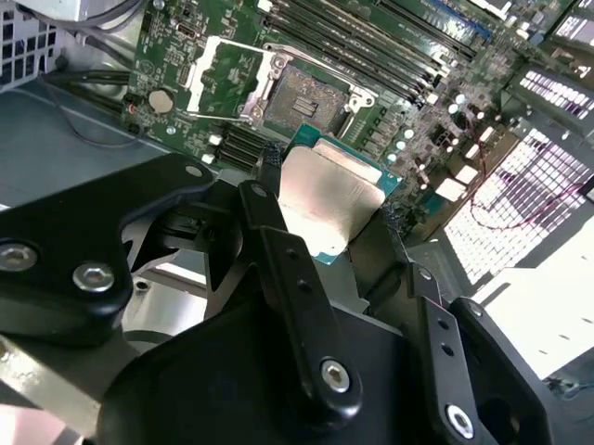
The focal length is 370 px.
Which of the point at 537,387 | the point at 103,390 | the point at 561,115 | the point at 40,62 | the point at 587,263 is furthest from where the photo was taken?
the point at 587,263

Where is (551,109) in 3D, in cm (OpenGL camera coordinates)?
(17.7, 7.7, -25.2)

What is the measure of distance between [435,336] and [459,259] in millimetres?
247

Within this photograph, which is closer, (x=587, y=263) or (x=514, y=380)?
(x=514, y=380)

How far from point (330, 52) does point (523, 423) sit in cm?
27.5

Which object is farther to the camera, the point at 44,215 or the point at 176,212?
the point at 176,212

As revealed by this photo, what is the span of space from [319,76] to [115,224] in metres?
0.262

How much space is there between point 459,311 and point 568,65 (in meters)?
0.207

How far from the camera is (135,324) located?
39.3 cm

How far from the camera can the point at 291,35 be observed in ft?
0.932

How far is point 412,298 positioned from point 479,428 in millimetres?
41

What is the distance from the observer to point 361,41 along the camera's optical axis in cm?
28.5

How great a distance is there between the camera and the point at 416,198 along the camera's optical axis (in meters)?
0.368

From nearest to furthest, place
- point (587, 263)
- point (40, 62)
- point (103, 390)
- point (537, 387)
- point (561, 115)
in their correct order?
point (103, 390) → point (537, 387) → point (561, 115) → point (40, 62) → point (587, 263)

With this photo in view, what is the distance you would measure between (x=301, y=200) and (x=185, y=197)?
6.0cm

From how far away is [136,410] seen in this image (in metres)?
0.051

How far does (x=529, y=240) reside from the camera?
0.821 ft

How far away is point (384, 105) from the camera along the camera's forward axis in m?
0.316

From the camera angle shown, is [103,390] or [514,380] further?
[514,380]

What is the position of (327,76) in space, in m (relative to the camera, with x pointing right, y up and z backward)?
(0.026, 0.118, -0.301)

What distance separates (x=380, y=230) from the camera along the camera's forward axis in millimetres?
142

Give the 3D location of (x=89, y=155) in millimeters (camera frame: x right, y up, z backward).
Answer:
(-161, 51, -286)

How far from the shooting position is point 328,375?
0.062 m
